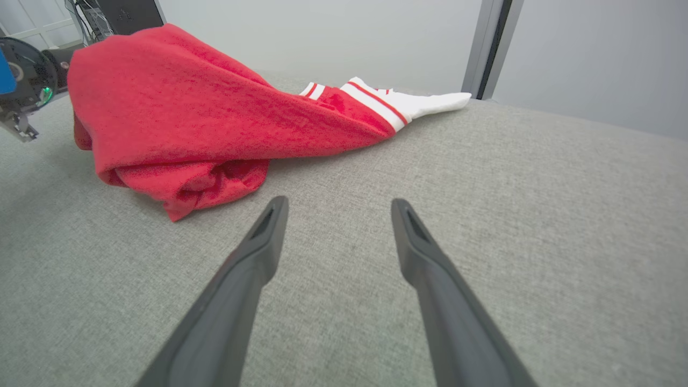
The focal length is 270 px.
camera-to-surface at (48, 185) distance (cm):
20.0
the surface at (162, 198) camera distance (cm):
15.2
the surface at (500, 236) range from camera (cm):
14.7
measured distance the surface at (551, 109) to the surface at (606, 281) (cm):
51.3
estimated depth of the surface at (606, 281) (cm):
12.5
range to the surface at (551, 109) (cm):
50.4
